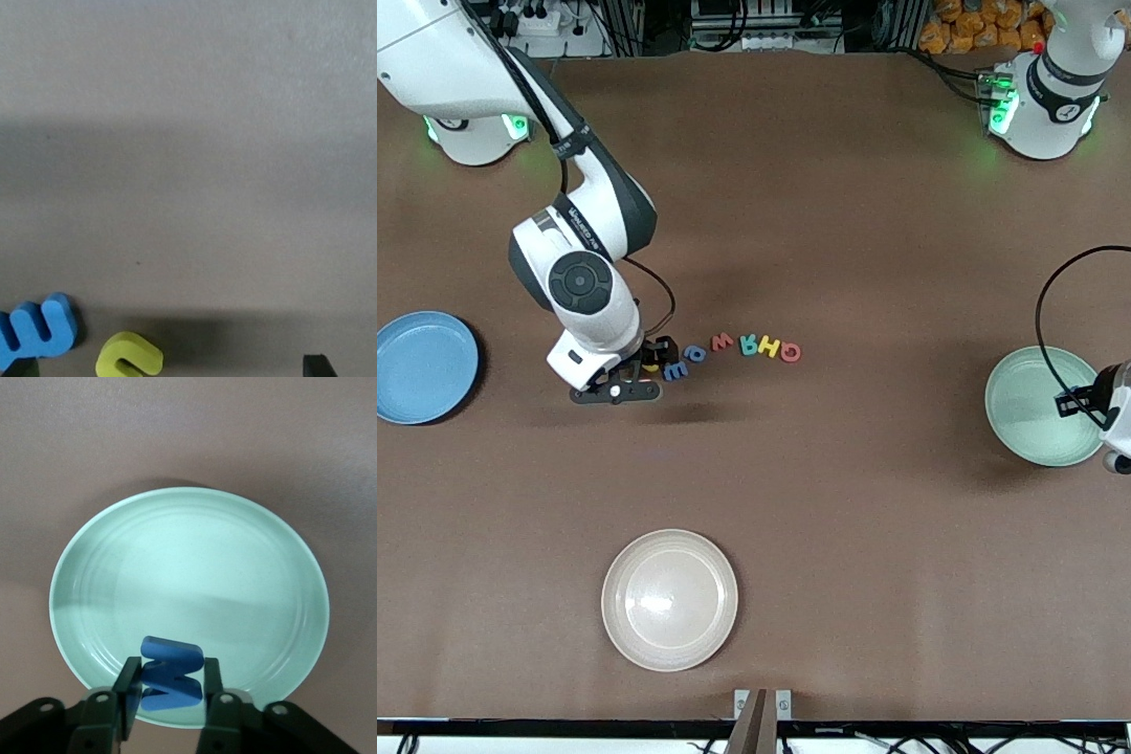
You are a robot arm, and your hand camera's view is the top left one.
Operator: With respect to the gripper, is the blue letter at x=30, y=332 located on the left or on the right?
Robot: Left.
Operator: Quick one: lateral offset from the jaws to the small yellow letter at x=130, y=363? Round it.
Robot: 0.02 metres left.
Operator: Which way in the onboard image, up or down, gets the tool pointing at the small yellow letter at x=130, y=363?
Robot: Down.
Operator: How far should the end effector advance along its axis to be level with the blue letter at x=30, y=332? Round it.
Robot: Roughly 0.02 metres.
